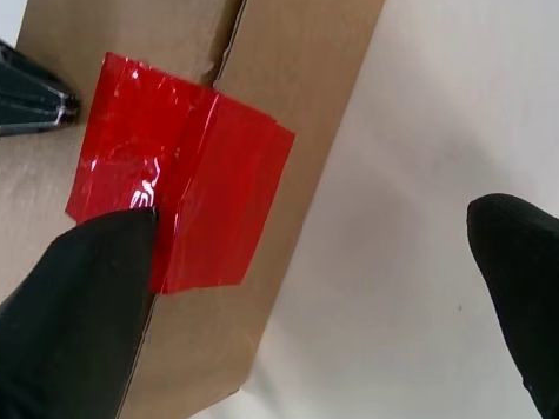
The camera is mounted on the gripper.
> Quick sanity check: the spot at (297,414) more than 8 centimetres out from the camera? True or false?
True
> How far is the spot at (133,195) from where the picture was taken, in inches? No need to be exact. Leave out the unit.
4
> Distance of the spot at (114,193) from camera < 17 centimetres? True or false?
True
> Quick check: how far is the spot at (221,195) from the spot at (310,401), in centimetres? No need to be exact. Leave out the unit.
8
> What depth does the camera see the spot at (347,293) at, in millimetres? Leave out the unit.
141
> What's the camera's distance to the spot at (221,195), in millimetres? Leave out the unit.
110
